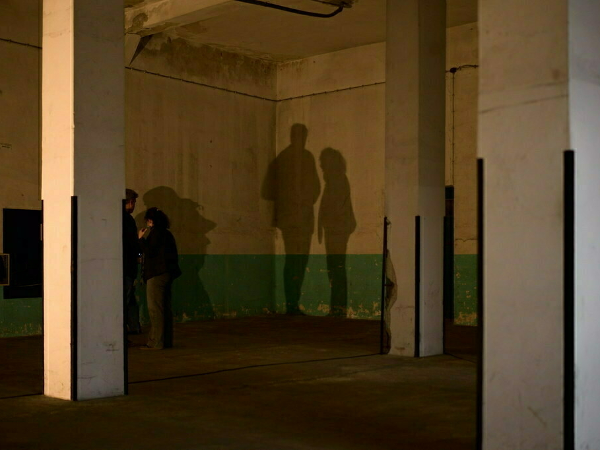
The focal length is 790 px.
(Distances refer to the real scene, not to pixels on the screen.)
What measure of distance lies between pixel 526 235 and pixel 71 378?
364 cm

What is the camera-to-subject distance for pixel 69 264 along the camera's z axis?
589cm

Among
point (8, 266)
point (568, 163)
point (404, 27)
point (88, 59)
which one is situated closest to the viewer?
point (568, 163)

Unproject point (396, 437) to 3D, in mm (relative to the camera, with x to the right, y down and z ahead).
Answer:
(575, 1266, 4687)

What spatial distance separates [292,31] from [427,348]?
241 inches

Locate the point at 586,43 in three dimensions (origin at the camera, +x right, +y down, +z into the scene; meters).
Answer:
(1.37, -0.86, 3.73)

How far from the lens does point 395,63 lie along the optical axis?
858 cm

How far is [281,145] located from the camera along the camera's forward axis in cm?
1437

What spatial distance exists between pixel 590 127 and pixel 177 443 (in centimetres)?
282

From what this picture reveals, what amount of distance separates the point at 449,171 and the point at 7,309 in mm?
6653

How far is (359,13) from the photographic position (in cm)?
1141

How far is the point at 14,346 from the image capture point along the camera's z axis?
9.42 m

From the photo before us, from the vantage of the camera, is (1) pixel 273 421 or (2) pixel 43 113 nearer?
(1) pixel 273 421

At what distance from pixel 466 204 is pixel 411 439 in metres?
7.60

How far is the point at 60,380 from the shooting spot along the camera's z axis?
5.96 metres

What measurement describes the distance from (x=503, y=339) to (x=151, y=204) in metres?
9.03

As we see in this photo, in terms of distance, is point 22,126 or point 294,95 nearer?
point 22,126

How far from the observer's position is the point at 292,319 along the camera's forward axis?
13.2 metres

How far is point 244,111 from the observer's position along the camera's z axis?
45.2 ft

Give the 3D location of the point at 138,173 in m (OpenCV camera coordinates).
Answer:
(-2.46, -0.79, 12.04)

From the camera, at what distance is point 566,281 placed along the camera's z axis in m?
3.64

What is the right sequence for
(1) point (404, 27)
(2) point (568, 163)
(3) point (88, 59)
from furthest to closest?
1. (1) point (404, 27)
2. (3) point (88, 59)
3. (2) point (568, 163)

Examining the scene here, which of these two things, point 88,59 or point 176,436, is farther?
point 88,59
